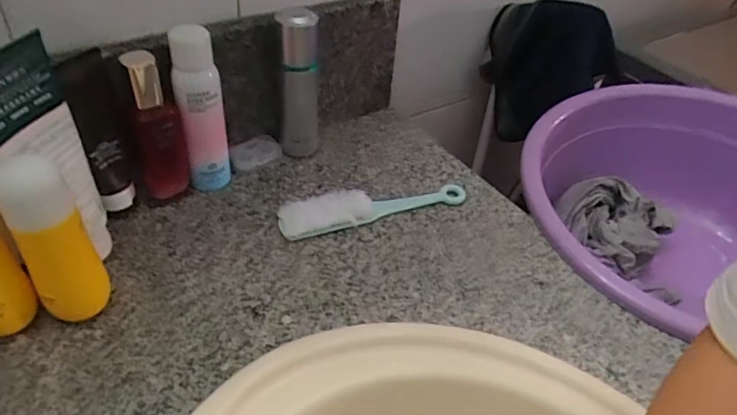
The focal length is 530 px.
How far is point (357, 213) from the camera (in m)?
0.550
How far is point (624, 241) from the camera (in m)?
0.688
